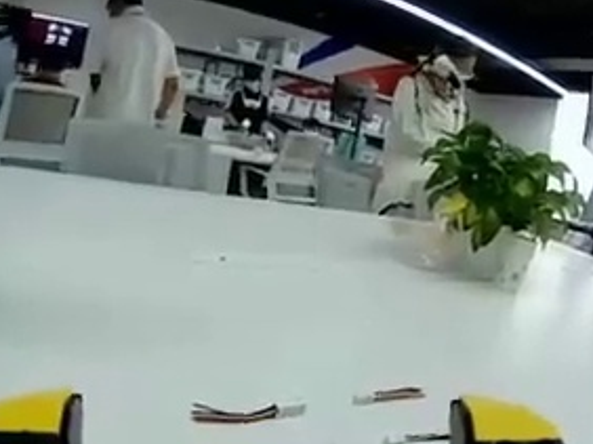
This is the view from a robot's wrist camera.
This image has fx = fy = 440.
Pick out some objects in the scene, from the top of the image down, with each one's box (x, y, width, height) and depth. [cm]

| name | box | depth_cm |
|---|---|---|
| black computer monitor | [19, 15, 69, 57] | 291.7 |
| black computer monitor | [330, 76, 46, 44] | 476.5 |
| white office chair | [63, 120, 109, 65] | 125.0 |
| green potted plant | [423, 122, 159, 162] | 81.7 |
| white office chair | [240, 130, 92, 76] | 320.2 |
| white office chair | [164, 135, 46, 56] | 131.9 |
| white office chair | [318, 158, 56, 55] | 337.7 |

